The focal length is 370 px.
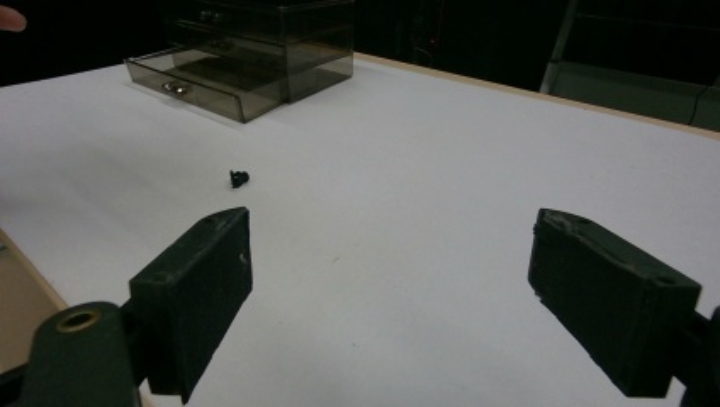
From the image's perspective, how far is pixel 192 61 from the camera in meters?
0.51

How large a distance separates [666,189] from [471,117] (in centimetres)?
19.5

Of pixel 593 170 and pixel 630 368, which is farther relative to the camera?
pixel 593 170

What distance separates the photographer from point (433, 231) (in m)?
0.26

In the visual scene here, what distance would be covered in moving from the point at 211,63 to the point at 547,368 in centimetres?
50.7

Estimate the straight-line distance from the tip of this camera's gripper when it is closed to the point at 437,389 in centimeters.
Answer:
10.6

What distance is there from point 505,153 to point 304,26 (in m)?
0.27

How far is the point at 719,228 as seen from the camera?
0.27m

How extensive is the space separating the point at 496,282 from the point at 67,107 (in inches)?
19.58

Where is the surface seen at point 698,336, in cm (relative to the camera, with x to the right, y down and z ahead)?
(5.8, 2.3, 6.3)

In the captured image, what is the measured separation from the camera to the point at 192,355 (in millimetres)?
68

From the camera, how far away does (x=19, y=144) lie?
1.164ft

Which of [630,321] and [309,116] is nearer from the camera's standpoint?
[630,321]

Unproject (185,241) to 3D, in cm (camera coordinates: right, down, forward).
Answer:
(-3.6, 0.8, 7.6)

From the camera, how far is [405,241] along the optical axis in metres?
0.26

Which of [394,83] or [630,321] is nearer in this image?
[630,321]

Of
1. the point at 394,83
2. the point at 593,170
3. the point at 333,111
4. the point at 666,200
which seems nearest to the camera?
the point at 666,200

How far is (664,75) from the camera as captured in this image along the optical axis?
1.35m

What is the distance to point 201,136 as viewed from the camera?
0.38m

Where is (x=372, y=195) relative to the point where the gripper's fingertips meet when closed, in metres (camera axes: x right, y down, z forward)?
(0.002, -0.012, 0.185)

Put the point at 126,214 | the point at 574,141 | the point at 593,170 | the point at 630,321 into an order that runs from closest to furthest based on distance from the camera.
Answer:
the point at 630,321 → the point at 126,214 → the point at 593,170 → the point at 574,141

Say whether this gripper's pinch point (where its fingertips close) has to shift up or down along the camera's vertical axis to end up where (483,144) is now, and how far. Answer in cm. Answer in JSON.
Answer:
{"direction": "up", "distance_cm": 6.5}

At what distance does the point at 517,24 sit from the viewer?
150.2 centimetres

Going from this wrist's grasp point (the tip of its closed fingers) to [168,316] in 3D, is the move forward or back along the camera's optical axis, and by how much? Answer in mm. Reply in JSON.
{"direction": "back", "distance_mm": 50}

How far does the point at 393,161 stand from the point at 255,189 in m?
0.12

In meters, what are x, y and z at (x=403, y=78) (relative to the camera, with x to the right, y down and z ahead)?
(0.063, -0.179, 0.532)

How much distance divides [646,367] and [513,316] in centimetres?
14.7
